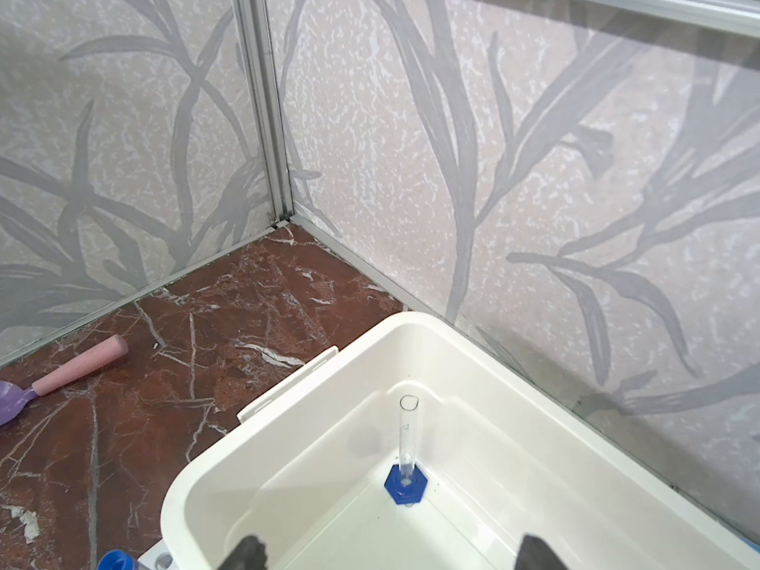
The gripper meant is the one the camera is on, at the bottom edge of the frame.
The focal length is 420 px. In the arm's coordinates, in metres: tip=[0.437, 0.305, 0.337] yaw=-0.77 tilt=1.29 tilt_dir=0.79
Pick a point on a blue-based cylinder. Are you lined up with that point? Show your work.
Blue-based cylinder: at (406, 456)
Where the gripper would land if it went straight down: below the picture
Offset right in the picture ≈ 0.030 m
Offset up in the picture ≈ 0.179 m
Picture right, in the arm's axes = (cos(yaw), sin(yaw)) = (cos(-0.77), sin(-0.77)) = (0.718, -0.696)
Picture up, in the arm's axes = (-sin(yaw), cos(yaw)) = (0.696, 0.718)
Move = offset right · picture right + offset up · picture up = 0.030 · (0.718, -0.696) + 0.179 · (0.696, 0.718) = (0.146, 0.108) m
New position = tip + move = (0.437, 0.305) + (0.146, 0.108) = (0.583, 0.413) m
Length of the move = √(0.146² + 0.108²) = 0.182 m
Lined up (within 0.02 m)? 0.182 ≥ 0.02, so no
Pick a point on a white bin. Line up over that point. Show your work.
White bin: at (516, 431)
Where the gripper would land if it went straight down: below the picture
Offset right in the picture ≈ 0.109 m
Offset up in the picture ≈ 0.148 m
Picture right, in the arm's axes = (cos(yaw), sin(yaw)) = (cos(-0.77), sin(-0.77)) = (0.718, -0.696)
Picture up, in the arm's axes = (-sin(yaw), cos(yaw)) = (0.696, 0.718)
Move = offset right · picture right + offset up · picture up = 0.109 · (0.718, -0.696) + 0.148 · (0.696, 0.718) = (0.181, 0.030) m
New position = tip + move = (0.437, 0.305) + (0.181, 0.030) = (0.618, 0.335) m
Length of the move = √(0.181² + 0.030²) = 0.183 m
Lined up to begin with (within 0.02 m)? 0.183 ≥ 0.02, so no
